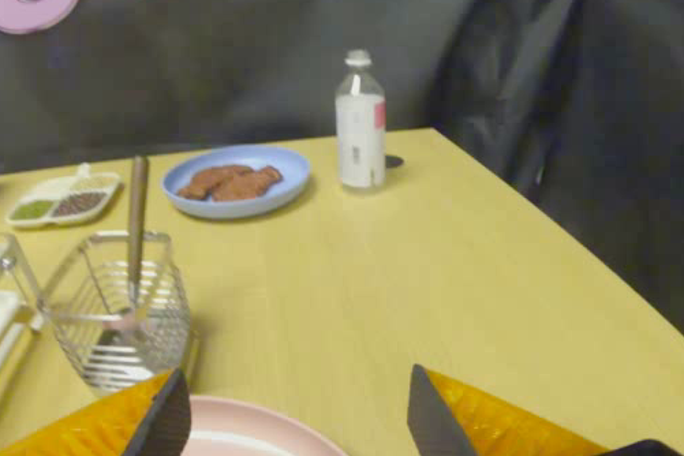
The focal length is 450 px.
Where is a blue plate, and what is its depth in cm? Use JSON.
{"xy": [253, 156], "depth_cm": 67.8}
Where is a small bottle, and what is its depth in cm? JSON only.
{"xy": [357, 94], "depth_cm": 52.6}
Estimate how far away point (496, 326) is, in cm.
34.8
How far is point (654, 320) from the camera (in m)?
0.313
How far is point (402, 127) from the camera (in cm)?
87.3
